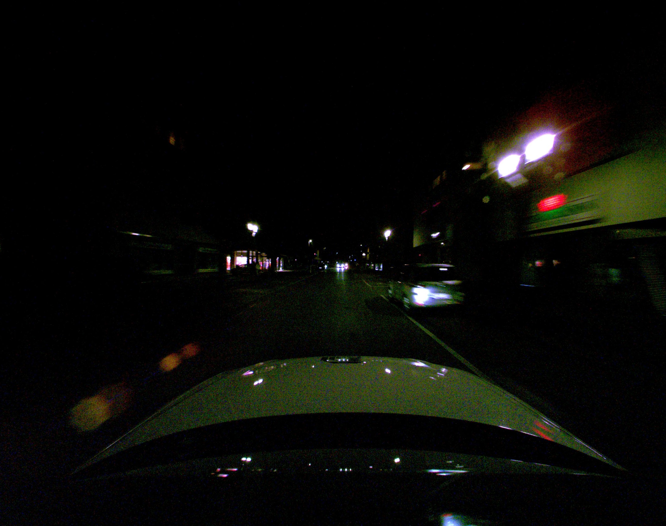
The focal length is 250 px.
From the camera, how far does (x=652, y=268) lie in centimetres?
626

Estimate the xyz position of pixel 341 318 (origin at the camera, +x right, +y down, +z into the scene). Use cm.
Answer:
(11, 155, 692)

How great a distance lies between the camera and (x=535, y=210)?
30.2 ft

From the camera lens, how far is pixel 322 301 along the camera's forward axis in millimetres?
10057

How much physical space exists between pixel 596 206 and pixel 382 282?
46.2 ft

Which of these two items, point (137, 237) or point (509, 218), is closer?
point (509, 218)

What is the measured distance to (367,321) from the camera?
6.51 m

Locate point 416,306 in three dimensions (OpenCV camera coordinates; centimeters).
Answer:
(223, 125, 704)

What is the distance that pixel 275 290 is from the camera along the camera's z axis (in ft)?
47.1

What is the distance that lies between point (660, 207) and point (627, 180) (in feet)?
3.51

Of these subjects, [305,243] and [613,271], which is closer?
[613,271]

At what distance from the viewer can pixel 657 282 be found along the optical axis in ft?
20.2

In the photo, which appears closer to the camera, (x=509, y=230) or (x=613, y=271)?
(x=613, y=271)

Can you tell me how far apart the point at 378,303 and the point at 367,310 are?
1507 millimetres

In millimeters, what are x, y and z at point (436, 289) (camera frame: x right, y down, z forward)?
(2794, 768, 7025)

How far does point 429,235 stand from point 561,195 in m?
12.4

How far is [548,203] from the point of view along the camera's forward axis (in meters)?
8.67

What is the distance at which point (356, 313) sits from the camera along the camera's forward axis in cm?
756

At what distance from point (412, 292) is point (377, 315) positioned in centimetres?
121

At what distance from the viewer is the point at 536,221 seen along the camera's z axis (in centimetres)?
918

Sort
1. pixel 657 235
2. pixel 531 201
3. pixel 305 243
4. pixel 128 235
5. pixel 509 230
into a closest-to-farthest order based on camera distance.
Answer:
pixel 657 235 < pixel 531 201 < pixel 509 230 < pixel 128 235 < pixel 305 243

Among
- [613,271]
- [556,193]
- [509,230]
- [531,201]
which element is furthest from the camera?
[509,230]

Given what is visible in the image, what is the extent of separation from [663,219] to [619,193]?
3.58ft
